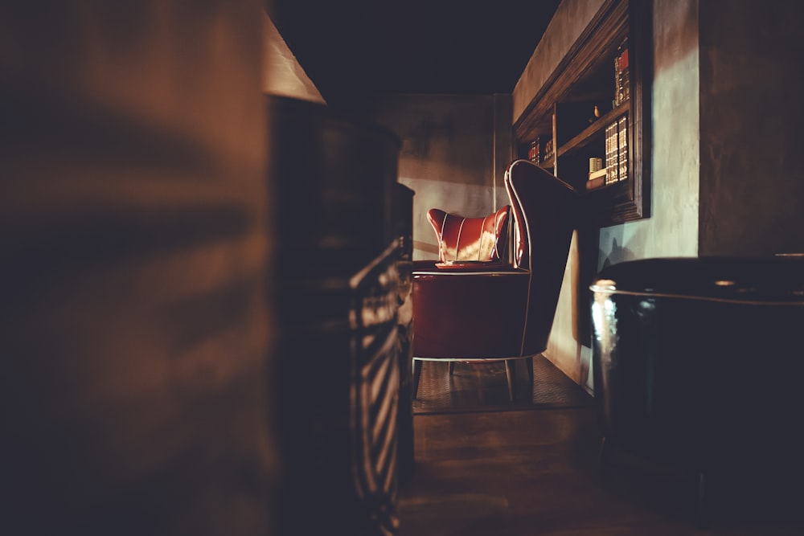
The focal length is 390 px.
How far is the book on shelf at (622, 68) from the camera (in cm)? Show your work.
Endpoints: (622, 41), (622, 103)
Physical span ≈ 29.6 cm
Apparent span = 103 - 41 = 62 px
Distance from the camera = focal length × physical span / apparent span = 390 × 29.6 / 62 = 186.2 cm
